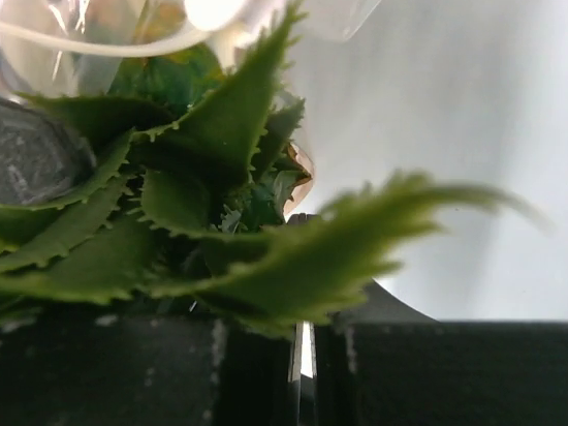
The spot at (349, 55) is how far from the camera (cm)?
about 21.9 cm
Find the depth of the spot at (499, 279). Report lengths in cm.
about 18.1 cm
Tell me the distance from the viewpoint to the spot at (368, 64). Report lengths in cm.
about 21.4 cm
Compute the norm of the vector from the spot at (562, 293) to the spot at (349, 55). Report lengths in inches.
about 6.2 in
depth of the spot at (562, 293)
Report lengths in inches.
about 6.6 in
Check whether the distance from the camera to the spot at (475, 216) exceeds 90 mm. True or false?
true
